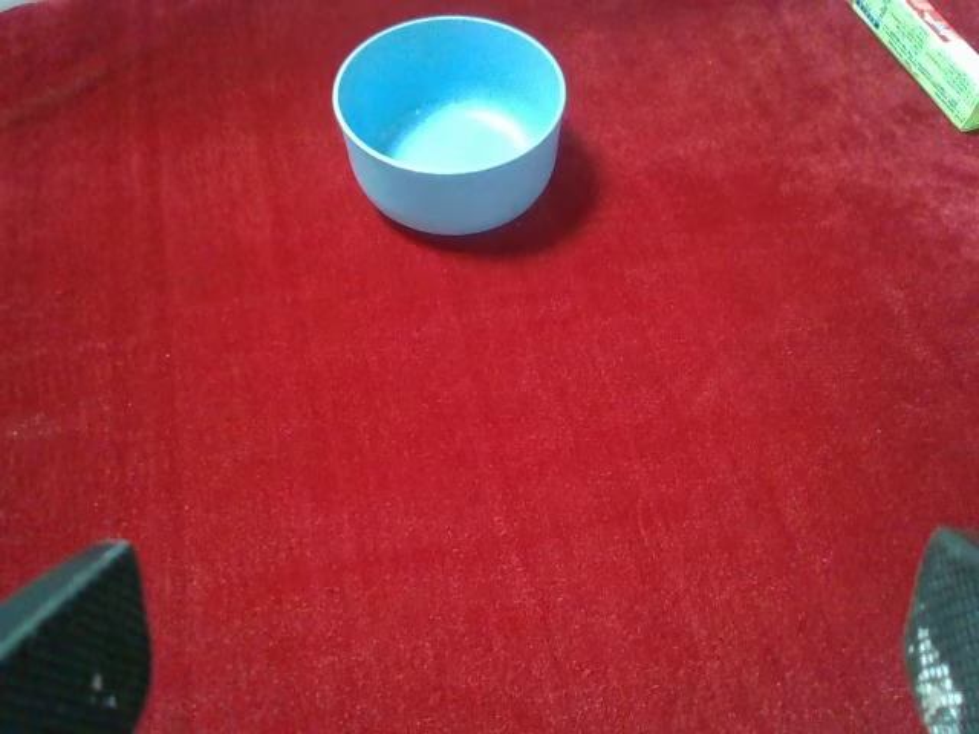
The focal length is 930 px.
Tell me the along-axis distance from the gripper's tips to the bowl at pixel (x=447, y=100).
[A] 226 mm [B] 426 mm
B
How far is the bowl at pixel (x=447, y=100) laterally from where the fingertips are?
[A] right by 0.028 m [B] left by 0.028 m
B
